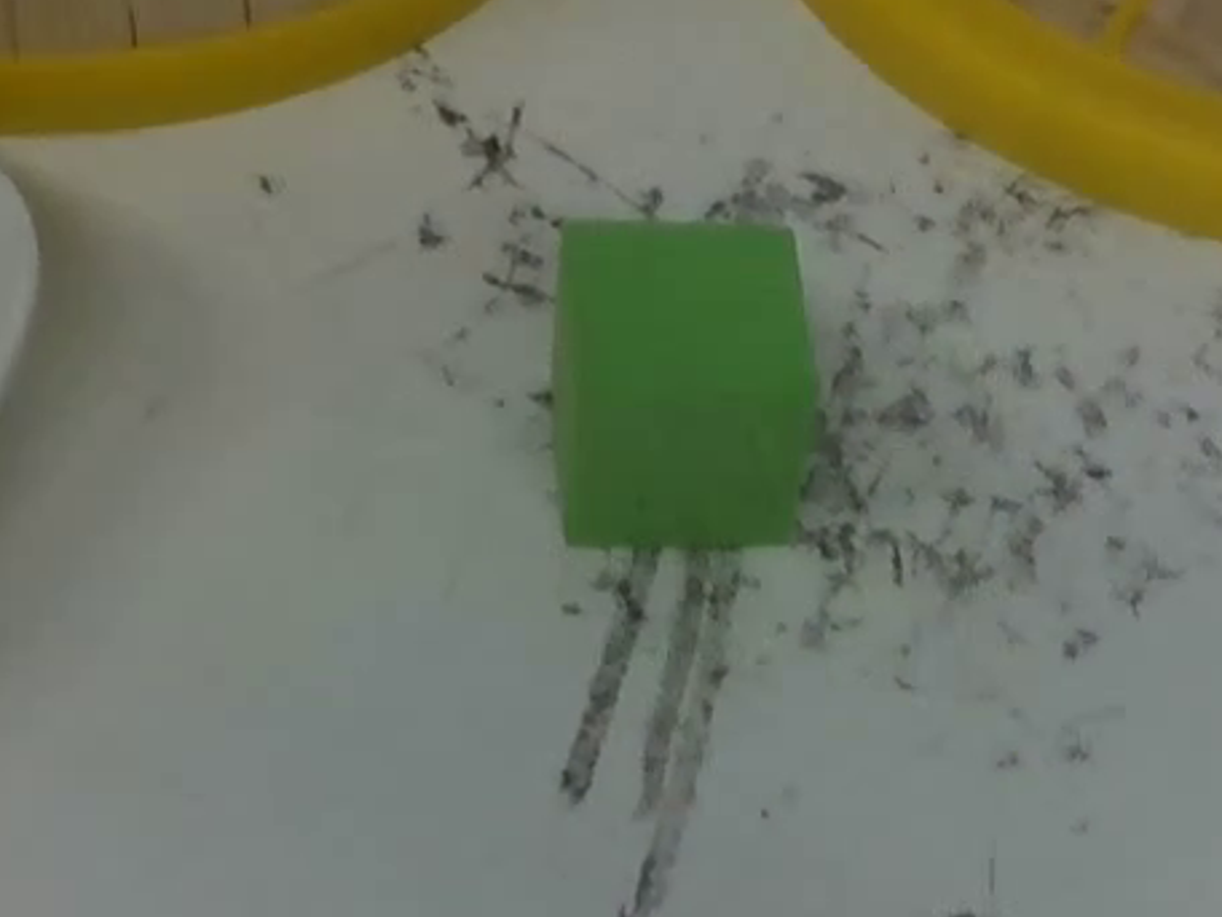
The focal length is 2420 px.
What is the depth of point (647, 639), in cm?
35.6
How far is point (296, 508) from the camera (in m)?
0.361
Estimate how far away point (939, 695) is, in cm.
35.7
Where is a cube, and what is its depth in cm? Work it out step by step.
Pixel: (687, 395)
Edges: (684, 223), (684, 545)
Apparent size = 545 - 223 = 322 px
True size ≈ 4.7 cm
Depth = focal length * true size / apparent size = 2420 * 4.7 / 322 = 35.3 cm
